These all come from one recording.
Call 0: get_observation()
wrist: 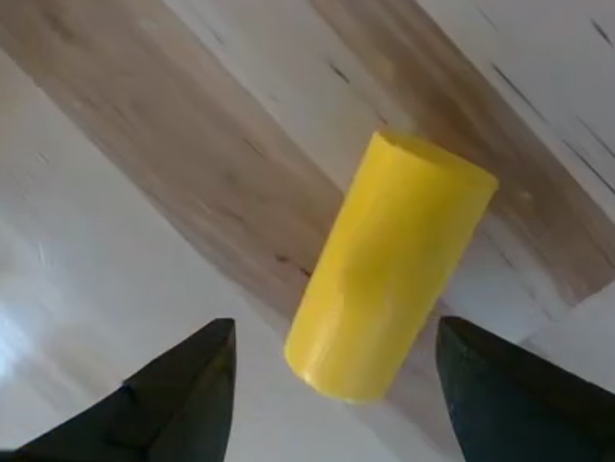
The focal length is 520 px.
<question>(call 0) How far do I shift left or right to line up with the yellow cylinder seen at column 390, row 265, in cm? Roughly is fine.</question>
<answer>1 centimetre right.</answer>
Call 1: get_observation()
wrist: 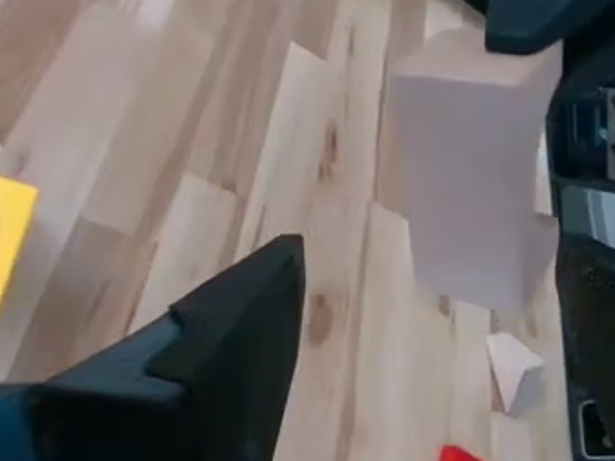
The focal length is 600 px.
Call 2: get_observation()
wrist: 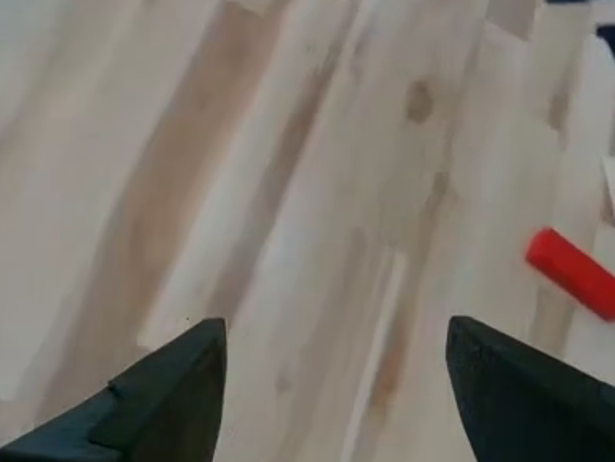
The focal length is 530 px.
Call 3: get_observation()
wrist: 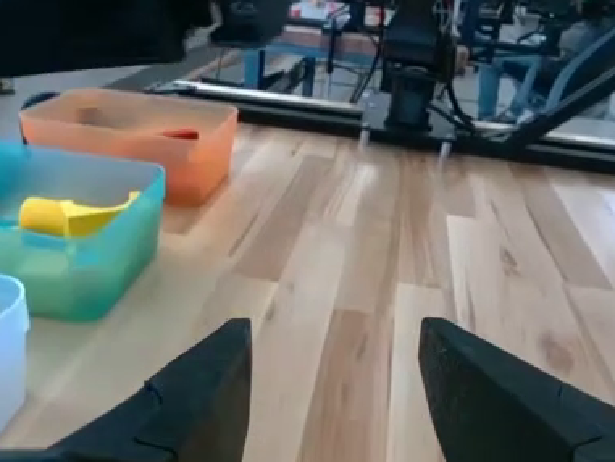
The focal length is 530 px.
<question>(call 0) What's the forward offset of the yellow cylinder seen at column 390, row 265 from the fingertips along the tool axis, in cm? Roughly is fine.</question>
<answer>1 centimetre.</answer>
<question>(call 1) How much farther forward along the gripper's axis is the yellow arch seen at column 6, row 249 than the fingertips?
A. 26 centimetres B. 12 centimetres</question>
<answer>B</answer>
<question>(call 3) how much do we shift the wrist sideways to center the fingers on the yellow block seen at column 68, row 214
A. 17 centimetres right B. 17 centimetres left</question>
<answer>B</answer>
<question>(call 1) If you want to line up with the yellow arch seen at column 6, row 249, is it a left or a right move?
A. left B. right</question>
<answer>A</answer>
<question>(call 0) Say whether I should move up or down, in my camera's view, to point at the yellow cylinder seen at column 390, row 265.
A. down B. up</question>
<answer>B</answer>
